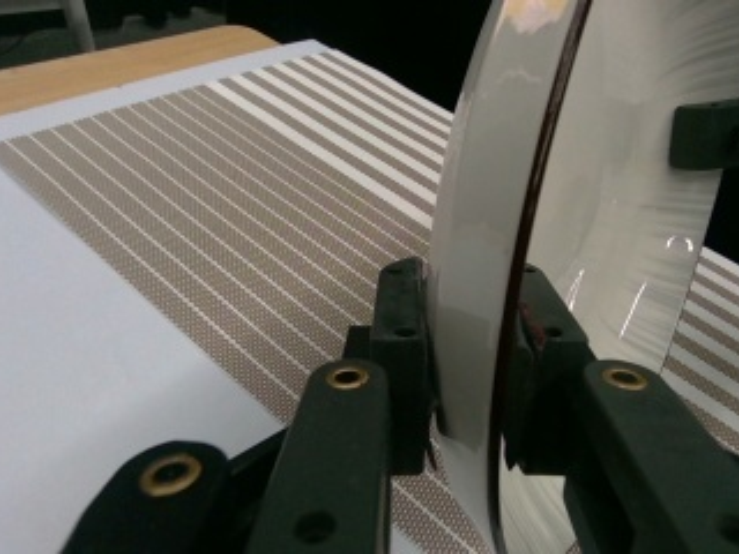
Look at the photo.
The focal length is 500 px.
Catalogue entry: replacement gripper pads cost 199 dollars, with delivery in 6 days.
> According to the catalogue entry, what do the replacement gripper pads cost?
199 dollars
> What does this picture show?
A dark gripper holds a whitish plate with a dark rim upright above a striped brown and white mat on a white surface.
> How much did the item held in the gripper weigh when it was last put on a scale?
Can't tell from the photo
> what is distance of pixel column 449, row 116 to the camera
41.5 cm
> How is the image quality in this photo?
The photo is somewhat soft and grainy, with light reflecting off the shiny surface.
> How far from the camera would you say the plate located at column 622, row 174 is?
19.3 cm
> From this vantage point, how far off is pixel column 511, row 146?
6.6 cm
